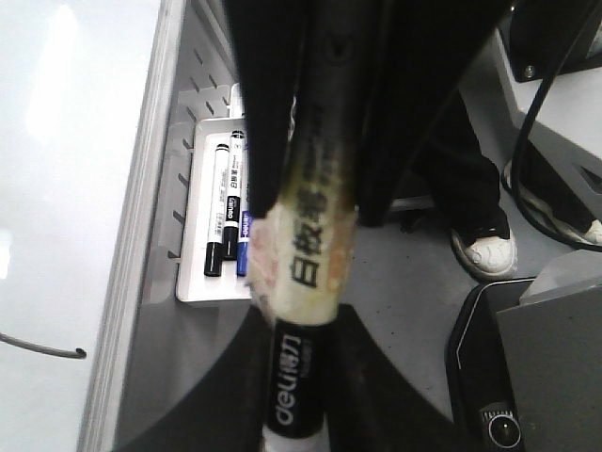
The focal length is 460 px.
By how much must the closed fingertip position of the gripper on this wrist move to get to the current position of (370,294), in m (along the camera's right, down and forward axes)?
(0.160, 0.170, 0.965)

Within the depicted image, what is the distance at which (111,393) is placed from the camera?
0.821 feet

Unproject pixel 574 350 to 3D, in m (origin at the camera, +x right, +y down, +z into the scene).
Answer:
(0.350, 0.184, 0.602)

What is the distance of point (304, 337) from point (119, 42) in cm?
30.1

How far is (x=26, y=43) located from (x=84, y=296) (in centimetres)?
16.1

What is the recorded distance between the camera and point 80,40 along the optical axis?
12.35 inches

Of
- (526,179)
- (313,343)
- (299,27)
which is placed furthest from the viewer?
(526,179)

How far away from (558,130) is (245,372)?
370mm

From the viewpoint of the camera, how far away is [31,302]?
0.244 metres

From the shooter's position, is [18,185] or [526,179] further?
[526,179]

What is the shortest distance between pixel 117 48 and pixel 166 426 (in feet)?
1.047

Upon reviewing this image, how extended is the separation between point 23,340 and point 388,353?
0.883m

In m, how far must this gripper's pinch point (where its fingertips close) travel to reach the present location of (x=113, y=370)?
0.181

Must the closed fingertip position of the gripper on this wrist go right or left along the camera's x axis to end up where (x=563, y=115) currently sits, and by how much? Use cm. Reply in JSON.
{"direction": "right", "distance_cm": 21.0}

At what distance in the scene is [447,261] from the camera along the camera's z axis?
3.524ft

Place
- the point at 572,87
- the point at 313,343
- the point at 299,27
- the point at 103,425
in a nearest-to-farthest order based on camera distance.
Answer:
the point at 299,27 → the point at 313,343 → the point at 103,425 → the point at 572,87

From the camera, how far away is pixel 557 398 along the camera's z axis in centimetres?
64.1

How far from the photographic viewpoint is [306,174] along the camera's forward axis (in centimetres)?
9.4

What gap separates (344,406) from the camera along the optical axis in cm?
8.4

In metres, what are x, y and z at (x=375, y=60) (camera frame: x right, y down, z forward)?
(0.014, -0.027, 0.086)

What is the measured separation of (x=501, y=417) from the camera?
75.1 cm

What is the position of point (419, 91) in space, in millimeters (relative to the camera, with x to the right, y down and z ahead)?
(20, -19, 79)

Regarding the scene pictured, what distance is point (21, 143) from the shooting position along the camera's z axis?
0.268 meters

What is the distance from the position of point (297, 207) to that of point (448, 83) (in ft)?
0.123

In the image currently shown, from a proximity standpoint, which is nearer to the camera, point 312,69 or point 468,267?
point 312,69

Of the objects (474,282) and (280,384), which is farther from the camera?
(474,282)

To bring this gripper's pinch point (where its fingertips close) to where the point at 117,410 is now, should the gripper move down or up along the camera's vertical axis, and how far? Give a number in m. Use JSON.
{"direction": "down", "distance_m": 0.074}
